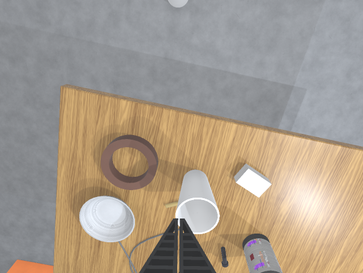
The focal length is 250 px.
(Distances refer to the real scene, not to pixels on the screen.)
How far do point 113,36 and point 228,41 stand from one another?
1.622ft

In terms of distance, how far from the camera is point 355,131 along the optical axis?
46.36 inches

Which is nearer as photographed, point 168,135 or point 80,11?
point 168,135

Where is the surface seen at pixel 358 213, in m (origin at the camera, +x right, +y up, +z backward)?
(0.374, -0.163, -0.522)

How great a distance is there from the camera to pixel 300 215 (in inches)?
20.76

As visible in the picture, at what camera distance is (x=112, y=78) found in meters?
1.116

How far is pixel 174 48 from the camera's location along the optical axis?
3.499 feet

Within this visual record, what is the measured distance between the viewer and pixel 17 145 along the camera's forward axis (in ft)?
4.071

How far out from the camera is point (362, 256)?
56.0cm

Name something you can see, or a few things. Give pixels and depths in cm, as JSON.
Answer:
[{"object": "bolt", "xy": [224, 257], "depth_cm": 55.6}, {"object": "bowl", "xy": [107, 218], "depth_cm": 53.7}, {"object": "cup", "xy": [197, 209], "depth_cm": 45.8}, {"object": "bottle", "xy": [263, 265], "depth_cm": 46.7}, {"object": "block", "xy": [252, 180], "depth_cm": 47.6}]

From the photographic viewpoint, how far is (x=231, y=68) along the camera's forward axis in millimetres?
1091

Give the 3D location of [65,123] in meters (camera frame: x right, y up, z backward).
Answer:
(-0.221, 0.025, -0.468)

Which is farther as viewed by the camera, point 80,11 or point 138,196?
point 80,11

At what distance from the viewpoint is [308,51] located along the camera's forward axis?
3.475ft

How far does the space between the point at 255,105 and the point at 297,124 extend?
22.7cm

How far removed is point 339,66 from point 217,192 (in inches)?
36.71

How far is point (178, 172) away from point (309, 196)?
277 mm

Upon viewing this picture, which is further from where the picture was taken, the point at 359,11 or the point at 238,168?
the point at 359,11
